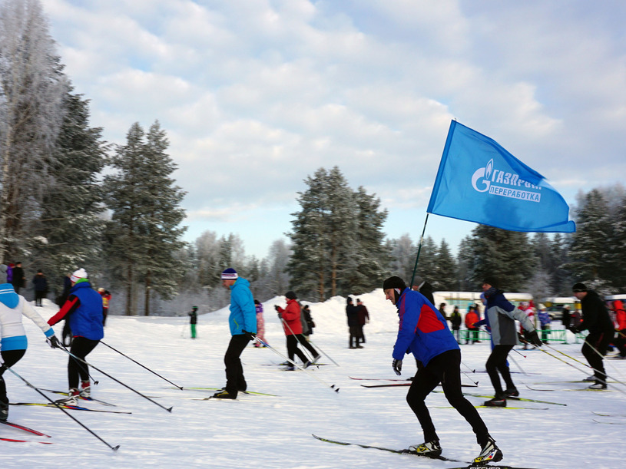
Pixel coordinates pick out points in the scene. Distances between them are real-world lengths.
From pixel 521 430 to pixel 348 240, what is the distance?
40.9 meters

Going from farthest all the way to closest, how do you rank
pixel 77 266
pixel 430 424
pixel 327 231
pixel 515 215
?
pixel 327 231 → pixel 77 266 → pixel 515 215 → pixel 430 424

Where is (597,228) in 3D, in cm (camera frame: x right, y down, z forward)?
(3164, -67, 5832)

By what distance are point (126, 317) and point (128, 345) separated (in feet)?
43.9

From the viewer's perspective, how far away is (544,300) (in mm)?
64640

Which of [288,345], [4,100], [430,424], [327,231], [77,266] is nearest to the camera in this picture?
[430,424]

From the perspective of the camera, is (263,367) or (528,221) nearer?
(528,221)

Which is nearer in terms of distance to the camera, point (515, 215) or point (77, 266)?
point (515, 215)

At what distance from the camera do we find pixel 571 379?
467 inches

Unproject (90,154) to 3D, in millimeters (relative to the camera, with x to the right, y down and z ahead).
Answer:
(-13532, -4844, 31402)

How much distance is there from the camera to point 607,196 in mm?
75929

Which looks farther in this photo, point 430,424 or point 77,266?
point 77,266

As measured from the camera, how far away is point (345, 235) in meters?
47.6

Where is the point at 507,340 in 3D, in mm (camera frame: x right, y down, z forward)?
(3078, 1682, 8299)

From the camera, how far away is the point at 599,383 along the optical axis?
1064cm

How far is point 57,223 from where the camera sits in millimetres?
28656

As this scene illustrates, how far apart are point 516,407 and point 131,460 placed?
19.9 feet

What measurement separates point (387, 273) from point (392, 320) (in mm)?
19750

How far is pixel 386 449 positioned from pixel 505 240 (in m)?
50.3

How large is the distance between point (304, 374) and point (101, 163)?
80.8 ft

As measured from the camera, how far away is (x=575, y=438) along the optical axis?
20.7 feet

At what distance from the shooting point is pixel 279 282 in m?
75.9

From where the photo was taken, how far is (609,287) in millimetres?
56222
